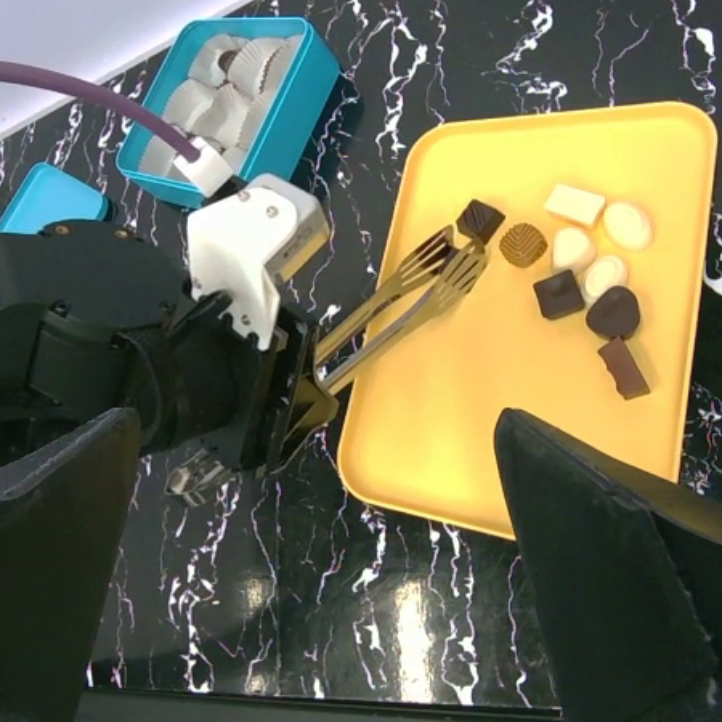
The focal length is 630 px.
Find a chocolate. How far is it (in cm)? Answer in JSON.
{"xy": [560, 297], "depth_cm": 41.3}
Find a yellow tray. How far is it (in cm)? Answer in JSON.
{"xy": [417, 440], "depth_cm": 45.0}
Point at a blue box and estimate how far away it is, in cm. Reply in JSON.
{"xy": [310, 79], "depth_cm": 57.7}
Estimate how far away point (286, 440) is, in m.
0.371
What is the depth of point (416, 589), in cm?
42.2
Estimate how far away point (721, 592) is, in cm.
6.5
